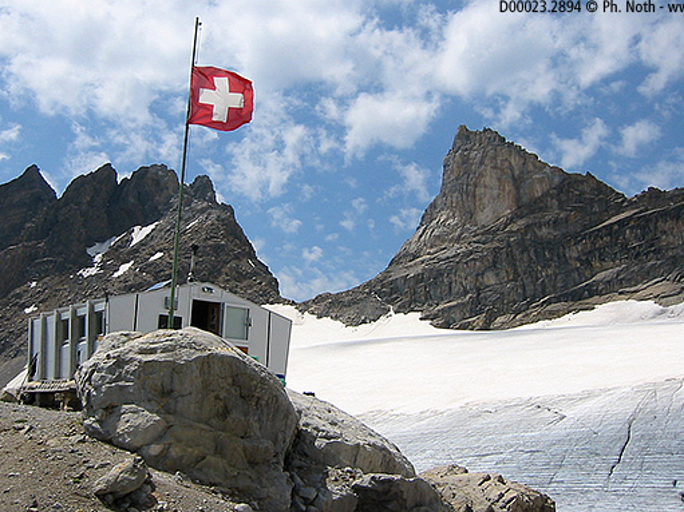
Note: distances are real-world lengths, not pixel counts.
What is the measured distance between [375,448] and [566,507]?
31.2ft

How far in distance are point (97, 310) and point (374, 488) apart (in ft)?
45.2

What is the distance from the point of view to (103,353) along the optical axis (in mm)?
10968

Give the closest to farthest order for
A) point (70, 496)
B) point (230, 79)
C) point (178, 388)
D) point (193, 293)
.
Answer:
point (70, 496) → point (178, 388) → point (230, 79) → point (193, 293)

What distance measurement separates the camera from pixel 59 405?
1270 cm

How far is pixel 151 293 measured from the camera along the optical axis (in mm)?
22657

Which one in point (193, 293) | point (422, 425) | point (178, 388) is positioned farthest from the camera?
point (422, 425)

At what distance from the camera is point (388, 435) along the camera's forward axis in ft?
99.3

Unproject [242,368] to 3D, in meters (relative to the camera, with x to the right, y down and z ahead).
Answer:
(-1.49, 1.69, 10.73)

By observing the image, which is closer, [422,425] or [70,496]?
[70,496]

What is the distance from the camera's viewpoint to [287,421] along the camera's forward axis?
1119 cm

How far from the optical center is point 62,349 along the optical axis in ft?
77.2

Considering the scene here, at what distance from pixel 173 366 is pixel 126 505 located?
2.27 metres

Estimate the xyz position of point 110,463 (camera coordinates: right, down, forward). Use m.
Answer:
(-2.92, 2.61, 9.02)

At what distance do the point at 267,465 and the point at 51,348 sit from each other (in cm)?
1621

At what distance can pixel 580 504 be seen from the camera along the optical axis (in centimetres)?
1970

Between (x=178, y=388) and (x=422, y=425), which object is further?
(x=422, y=425)

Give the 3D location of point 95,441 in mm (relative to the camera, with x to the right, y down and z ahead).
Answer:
(-3336, 2520, 9699)

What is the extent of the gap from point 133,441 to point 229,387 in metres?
1.56

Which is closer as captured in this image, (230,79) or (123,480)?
(123,480)

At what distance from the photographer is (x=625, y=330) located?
54.3 metres

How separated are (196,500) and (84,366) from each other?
328 cm

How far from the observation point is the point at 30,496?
8154 millimetres
